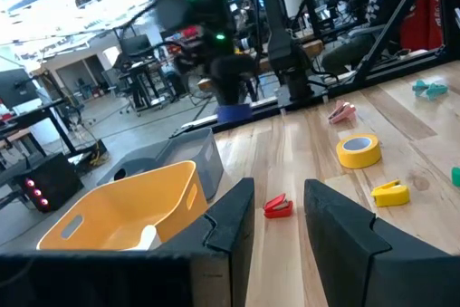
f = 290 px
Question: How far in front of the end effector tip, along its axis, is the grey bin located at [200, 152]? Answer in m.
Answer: around 0.36 meters

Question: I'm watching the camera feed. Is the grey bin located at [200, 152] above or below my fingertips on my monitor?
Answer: above

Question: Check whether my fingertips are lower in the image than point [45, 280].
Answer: no

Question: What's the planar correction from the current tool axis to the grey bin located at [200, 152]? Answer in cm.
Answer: left by 10 centimeters, down by 12 centimeters

